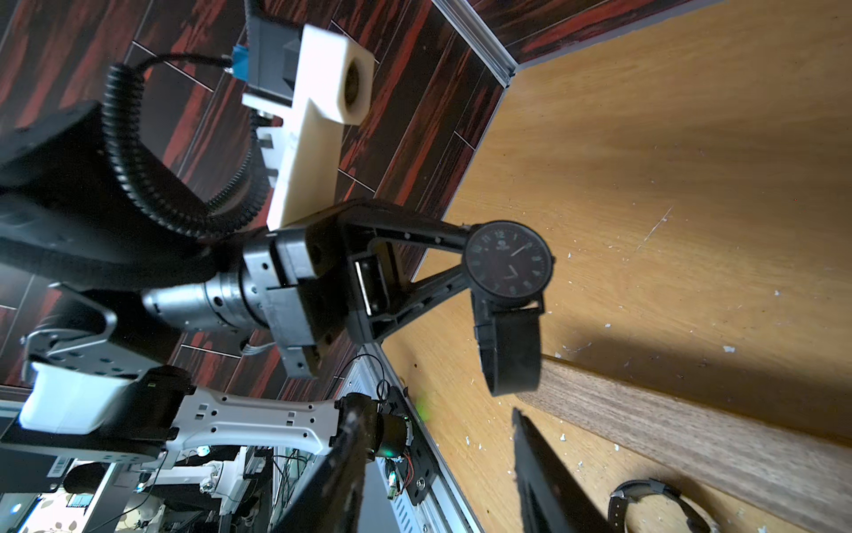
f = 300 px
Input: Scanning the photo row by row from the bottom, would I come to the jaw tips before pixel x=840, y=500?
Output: No.
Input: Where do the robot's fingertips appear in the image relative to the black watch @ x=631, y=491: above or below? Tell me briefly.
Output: The robot's fingertips appear above the black watch @ x=631, y=491 in the image.
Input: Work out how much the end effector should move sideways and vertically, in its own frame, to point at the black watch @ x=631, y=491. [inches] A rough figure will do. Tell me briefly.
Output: The gripper should go 7 in right and 8 in down.
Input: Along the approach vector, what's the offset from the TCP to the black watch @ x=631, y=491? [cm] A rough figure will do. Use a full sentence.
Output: The along-axis distance from the fingertips to the black watch @ x=631, y=491 works out to 9 cm.
